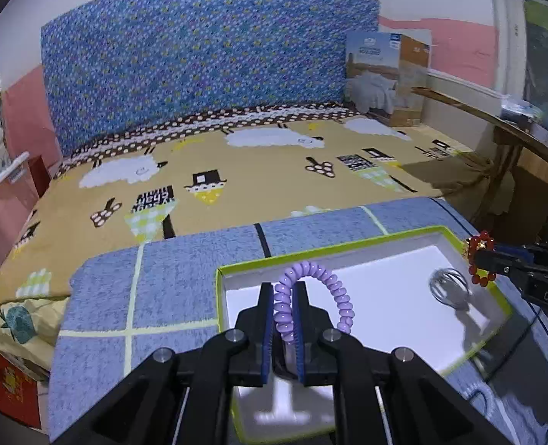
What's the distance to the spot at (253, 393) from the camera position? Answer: Estimated at 14.3 cm.
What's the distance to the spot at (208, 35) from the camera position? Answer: Estimated at 83.6 cm.
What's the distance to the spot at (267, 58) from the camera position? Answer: Estimated at 100.6 cm.
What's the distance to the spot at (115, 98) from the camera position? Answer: Estimated at 83.9 cm.
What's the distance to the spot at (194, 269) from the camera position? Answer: Estimated at 24.3 cm.
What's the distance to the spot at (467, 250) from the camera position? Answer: Estimated at 16.1 cm.
